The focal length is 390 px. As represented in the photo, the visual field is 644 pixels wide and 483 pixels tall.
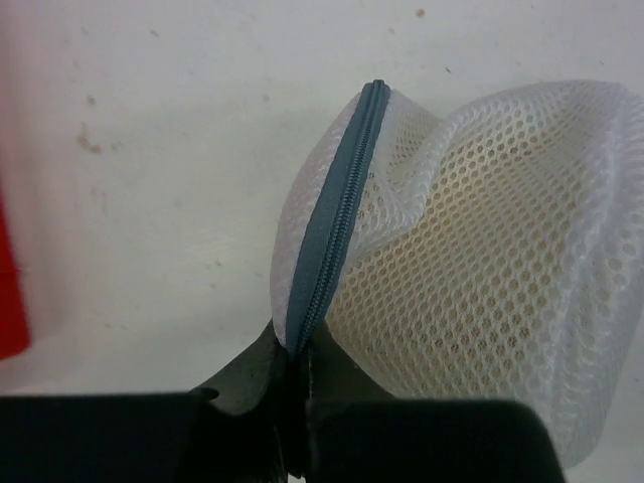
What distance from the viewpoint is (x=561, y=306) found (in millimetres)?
135

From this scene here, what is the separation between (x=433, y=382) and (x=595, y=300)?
0.064m

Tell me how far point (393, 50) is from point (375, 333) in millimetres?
219

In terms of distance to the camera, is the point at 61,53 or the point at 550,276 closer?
the point at 550,276

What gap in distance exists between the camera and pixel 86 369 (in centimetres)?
28.7

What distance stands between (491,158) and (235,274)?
188 millimetres

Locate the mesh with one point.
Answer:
[473, 272]

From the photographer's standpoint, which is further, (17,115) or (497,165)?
(17,115)

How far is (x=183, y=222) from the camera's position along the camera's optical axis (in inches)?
11.31

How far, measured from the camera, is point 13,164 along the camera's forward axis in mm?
296

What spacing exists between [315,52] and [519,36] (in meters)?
0.148

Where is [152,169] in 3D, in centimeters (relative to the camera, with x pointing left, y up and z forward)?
(13.1, 5.6, 29.0)

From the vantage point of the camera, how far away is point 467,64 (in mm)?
281

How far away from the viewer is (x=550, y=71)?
277 millimetres

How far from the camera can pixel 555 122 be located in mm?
167

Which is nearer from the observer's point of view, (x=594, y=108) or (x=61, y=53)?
(x=594, y=108)

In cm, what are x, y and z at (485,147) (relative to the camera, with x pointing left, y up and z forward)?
(-7.0, 4.3, 17.3)

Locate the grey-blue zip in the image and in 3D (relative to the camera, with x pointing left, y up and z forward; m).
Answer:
[337, 221], at (-0.003, 0.007, 0.121)

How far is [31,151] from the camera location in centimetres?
29.6
